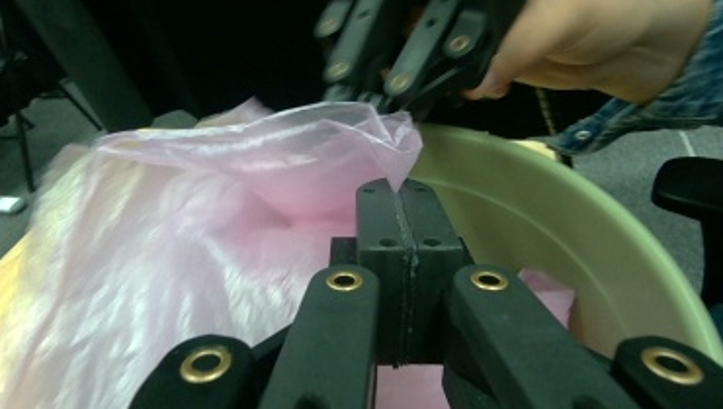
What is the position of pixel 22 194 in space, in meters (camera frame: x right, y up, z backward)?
(-1.364, 0.040, -1.679)

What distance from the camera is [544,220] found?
19.5cm

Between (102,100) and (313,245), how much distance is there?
5.194ft

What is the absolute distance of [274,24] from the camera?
1187 millimetres

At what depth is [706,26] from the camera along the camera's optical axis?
0.203 meters

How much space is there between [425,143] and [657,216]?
1239 mm

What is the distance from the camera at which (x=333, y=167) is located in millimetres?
139

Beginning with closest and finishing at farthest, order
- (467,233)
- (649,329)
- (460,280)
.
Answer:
(460,280), (649,329), (467,233)

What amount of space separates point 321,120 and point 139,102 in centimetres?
161.5

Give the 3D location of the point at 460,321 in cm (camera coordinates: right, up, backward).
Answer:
(1.7, -2.0, -7.3)

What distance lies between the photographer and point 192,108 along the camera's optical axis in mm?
1560

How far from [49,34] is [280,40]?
710mm

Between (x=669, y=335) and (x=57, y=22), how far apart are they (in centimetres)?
159.9

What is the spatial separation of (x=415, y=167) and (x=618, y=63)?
109 mm

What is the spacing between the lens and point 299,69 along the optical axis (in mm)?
1264

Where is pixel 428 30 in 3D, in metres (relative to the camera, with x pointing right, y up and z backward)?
(0.023, 0.061, -0.149)

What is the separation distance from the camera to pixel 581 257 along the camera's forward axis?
7.13 inches

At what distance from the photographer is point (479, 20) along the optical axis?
0.468 feet

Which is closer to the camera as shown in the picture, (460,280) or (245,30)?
(460,280)

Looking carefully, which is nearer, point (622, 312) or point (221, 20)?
point (622, 312)

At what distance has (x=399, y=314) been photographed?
0.086 meters

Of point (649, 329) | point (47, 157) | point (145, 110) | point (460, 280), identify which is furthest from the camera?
point (47, 157)

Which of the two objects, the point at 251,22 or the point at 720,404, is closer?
the point at 720,404
